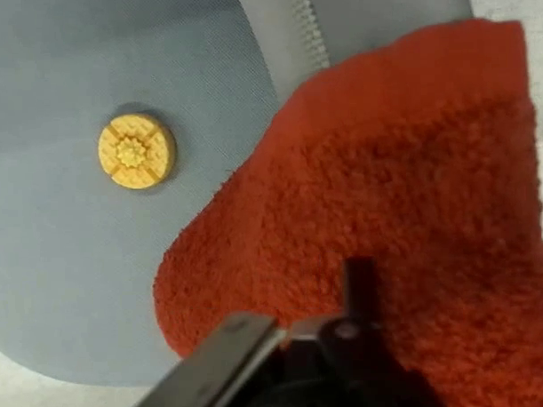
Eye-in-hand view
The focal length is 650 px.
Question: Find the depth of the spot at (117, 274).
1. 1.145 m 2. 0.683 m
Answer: 2

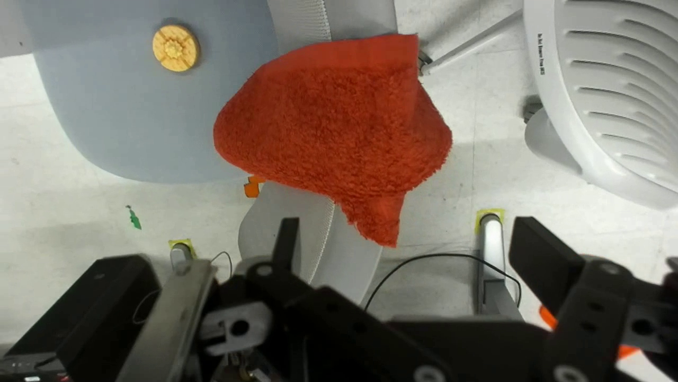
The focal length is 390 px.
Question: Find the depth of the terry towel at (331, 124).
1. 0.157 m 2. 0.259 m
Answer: 2

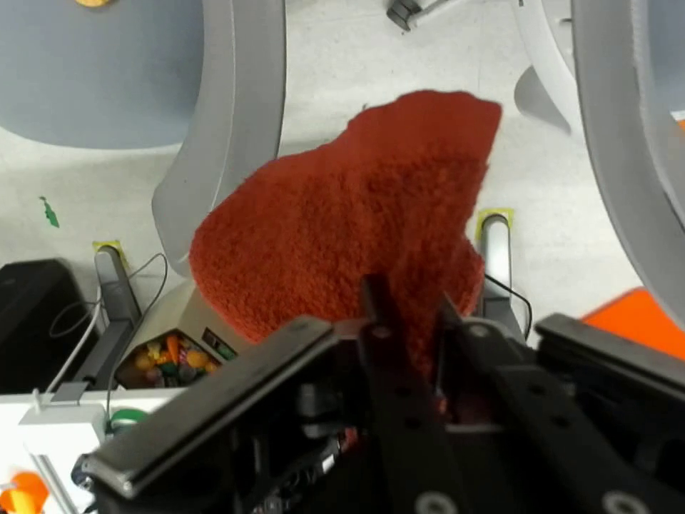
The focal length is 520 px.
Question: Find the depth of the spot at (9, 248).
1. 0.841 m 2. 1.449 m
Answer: 2

